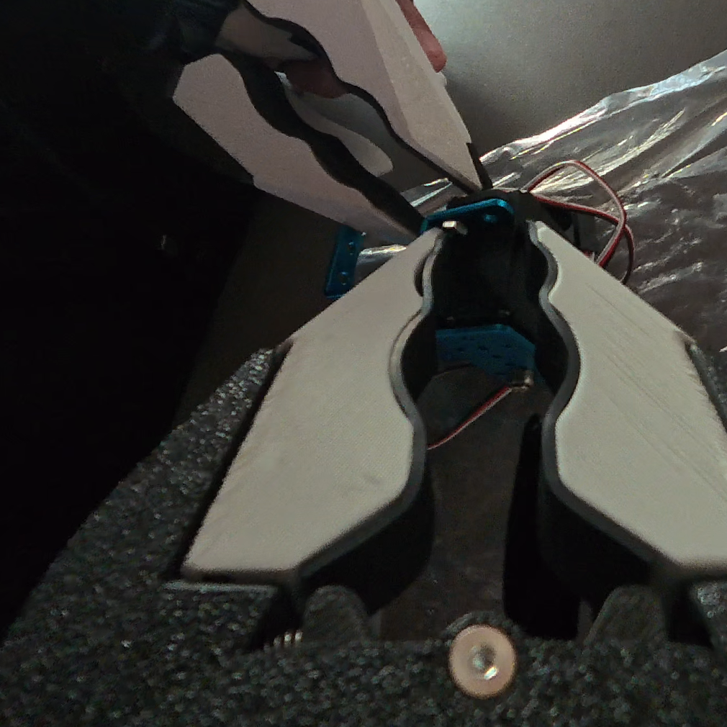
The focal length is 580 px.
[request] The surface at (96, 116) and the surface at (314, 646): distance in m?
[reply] 0.26 m
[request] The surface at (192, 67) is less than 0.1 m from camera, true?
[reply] no
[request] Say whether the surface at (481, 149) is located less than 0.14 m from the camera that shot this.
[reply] no
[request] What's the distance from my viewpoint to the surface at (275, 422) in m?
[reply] 0.09 m
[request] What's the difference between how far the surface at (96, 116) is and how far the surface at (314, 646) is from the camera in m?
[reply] 0.20 m
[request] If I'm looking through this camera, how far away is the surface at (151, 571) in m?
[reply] 0.07 m
